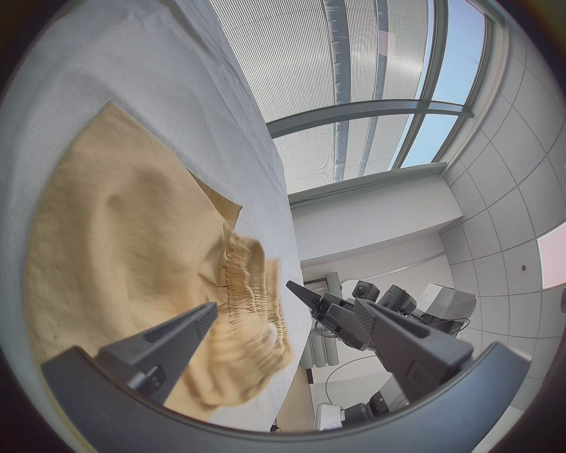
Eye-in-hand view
Find out if pixel (230,135) is farther than 200 mm from the camera Yes.
Find out if pixel (390,117) is farther than 600 mm from the camera Yes.
Find out if pixel (369,290) is farther than 300 mm from the camera No.
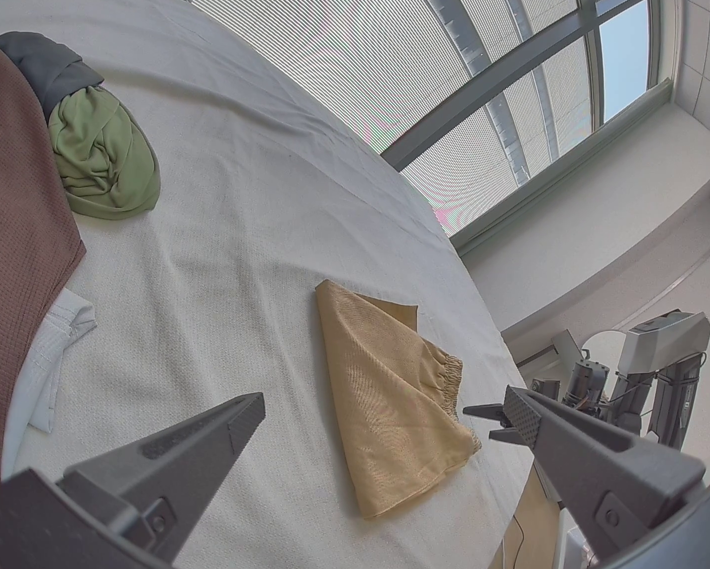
Find out if pixel (587,296) is farther than 3000 mm from the camera No.
Find out if pixel (166,275) is farther than 380 mm from the camera No.
Find out if pixel (250,404) is farther than 40 mm from the camera Yes.
